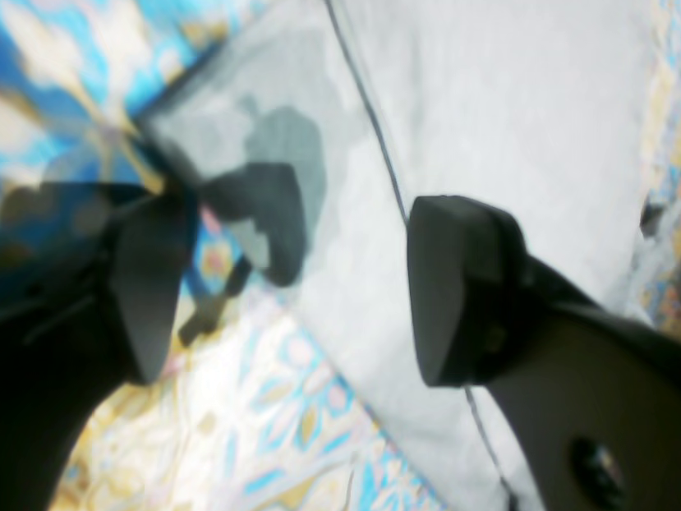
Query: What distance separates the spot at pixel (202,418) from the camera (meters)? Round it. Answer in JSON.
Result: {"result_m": 0.14}
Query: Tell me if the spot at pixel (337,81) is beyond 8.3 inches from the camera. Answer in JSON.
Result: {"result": false}
